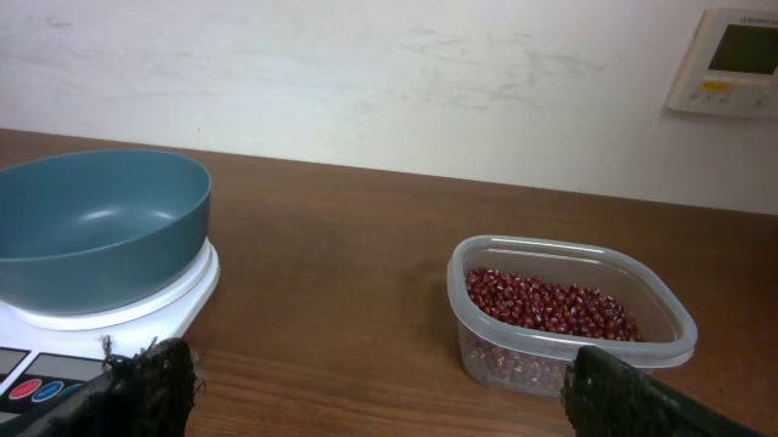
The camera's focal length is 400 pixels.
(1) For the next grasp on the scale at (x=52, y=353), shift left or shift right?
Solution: left
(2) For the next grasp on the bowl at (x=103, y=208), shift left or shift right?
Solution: left
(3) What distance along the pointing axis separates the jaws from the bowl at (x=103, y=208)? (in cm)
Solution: 25.3 cm
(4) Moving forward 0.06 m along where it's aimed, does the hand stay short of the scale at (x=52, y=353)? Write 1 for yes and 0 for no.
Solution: 1
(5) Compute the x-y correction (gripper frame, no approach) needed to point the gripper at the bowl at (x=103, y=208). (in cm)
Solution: 25.7 cm left, 6.8 cm down
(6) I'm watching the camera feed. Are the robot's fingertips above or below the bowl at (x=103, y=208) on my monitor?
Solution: below
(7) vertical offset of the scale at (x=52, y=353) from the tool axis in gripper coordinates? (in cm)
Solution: 11.9 cm down
